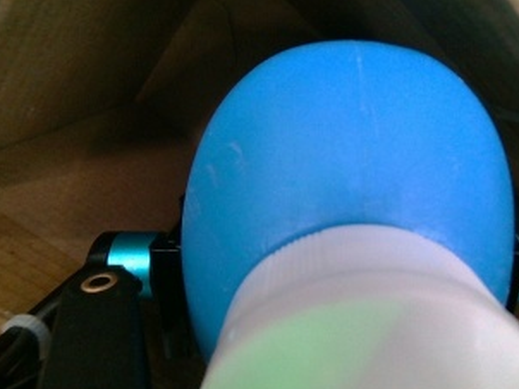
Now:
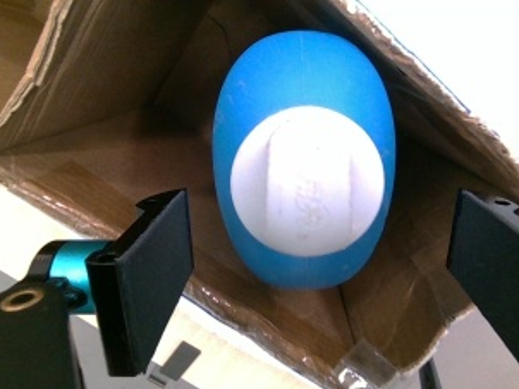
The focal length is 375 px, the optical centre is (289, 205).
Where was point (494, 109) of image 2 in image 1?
out of view
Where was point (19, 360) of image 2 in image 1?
on the gripper
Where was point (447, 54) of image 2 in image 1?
hidden
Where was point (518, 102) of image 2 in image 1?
out of view
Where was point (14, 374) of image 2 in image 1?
on the gripper
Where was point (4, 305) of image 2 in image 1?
on the gripper
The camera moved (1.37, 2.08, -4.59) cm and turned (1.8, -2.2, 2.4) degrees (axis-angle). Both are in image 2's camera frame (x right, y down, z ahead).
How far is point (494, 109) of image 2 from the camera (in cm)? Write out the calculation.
In image 1: out of view, so can't triangulate
Estimated depth ≈ 26.4 cm
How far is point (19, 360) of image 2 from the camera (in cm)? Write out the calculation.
In image 1: it moves with the camera, so can't triangulate
Estimated depth ≈ 5.0 cm
